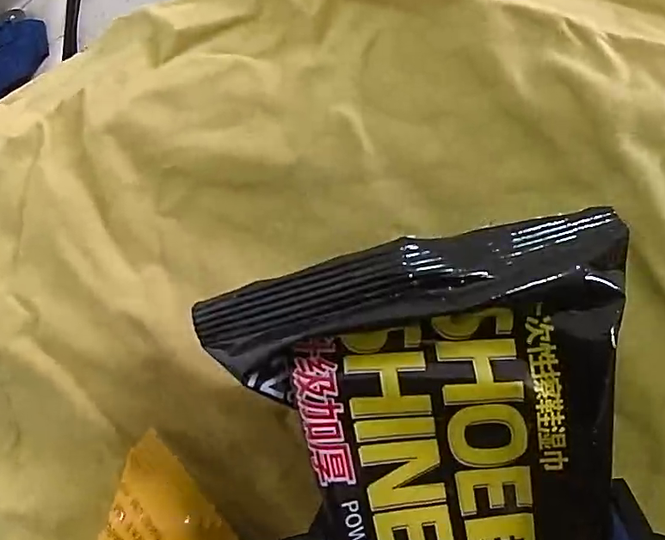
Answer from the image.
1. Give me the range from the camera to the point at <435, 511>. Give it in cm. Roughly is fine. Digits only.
9
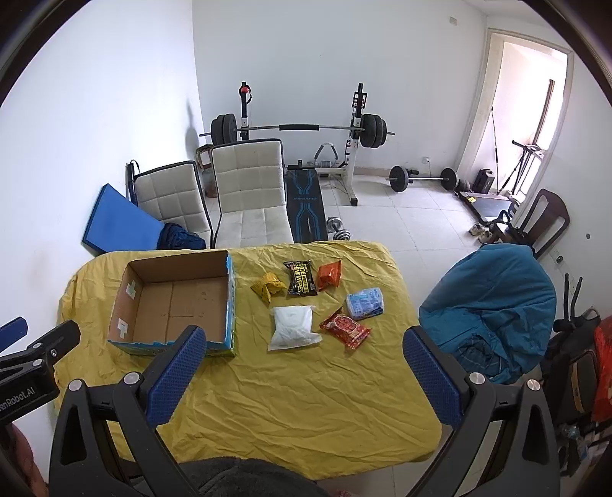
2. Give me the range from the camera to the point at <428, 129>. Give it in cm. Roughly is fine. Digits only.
219
